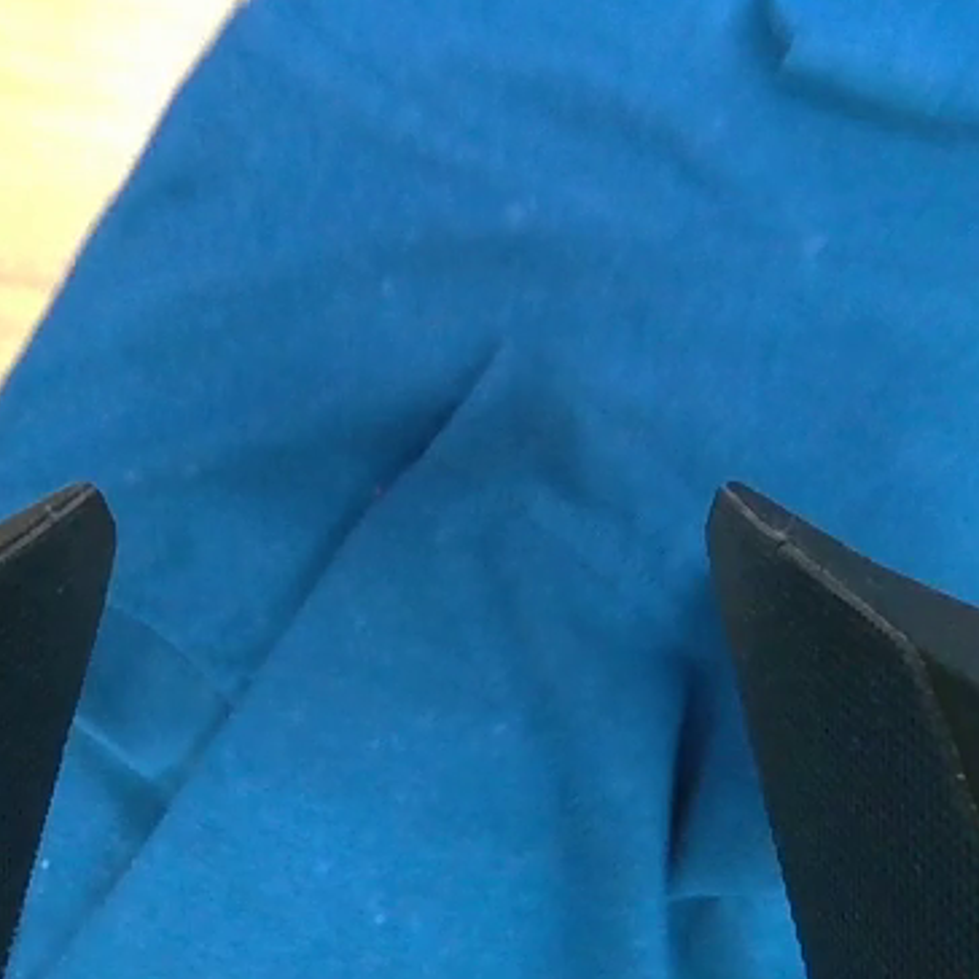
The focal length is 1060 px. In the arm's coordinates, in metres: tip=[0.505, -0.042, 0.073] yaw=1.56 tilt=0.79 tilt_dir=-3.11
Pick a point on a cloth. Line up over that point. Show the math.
Cloth: pixel (784, 106)
Going straight down, the gripper lands at: (427, 453)
Gap right in the picture ≈ 0.064 m
Gap up in the picture ≈ 0.064 m
Picture right, in the arm's axes = (cos(yaw), sin(yaw)) = (cos(1.56), sin(1.56)) = (0.011, 1.000)
Picture up, in the arm's axes = (-sin(yaw), cos(yaw)) = (-1.000, 0.011)
Move = gap right × picture right + gap up × picture up = 0.064 × (0.011, 1.000) + 0.064 × (-1.000, 0.011) = (-0.063, 0.065) m
Goal = tip + move = (0.505, -0.042) + (-0.063, 0.065) = (0.442, 0.023) m
Length of the move = √((-0.063)² + 0.065²) = 0.091 m
Lined up already (within 0.02 m)? 0.091 ≥ 0.02, so no
